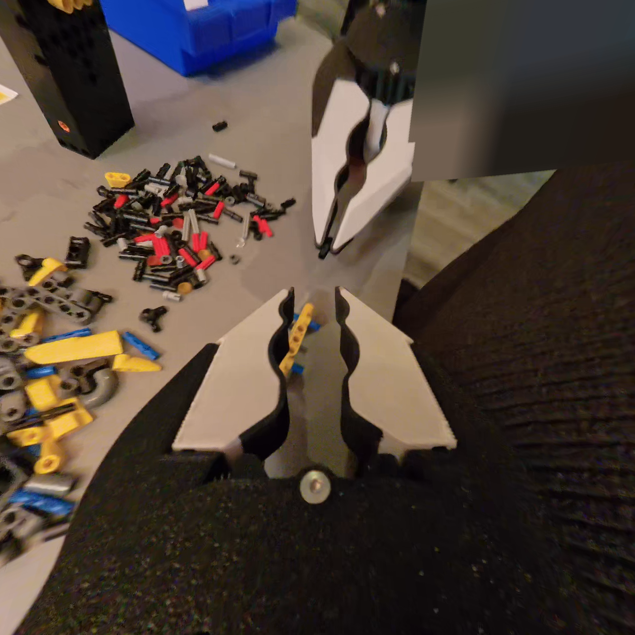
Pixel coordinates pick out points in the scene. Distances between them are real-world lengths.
1. Between point (x=255, y=595) and point (x=429, y=419), what's the distance? Tell me briefly.
The distance is about 5.1 centimetres.
2. Work out how far point (x=33, y=192) is from the camera's viewpoint. Tell me briefly.
The camera is 18.1 centimetres from point (x=33, y=192).
3. Which object, point (x=255, y=595) or point (x=429, y=419), has more distance to the camera? Tell me briefly.
The farther one is point (x=429, y=419).
4. how far point (x=516, y=382) from point (x=205, y=359)
Tell me briefly.
12.7 centimetres or so.
5. What's the as-the-crow-flies distance from point (x=33, y=192) to point (x=334, y=374)? Tell me briefly.
Somewhere around 24.2 centimetres.
6. Find the depth of point (x=334, y=374). Tell me briefly.
Around 19.3 centimetres.
7. How far off is point (x=205, y=359) from whoever took this picture? Tell me briefly.
Around 8.8 centimetres.
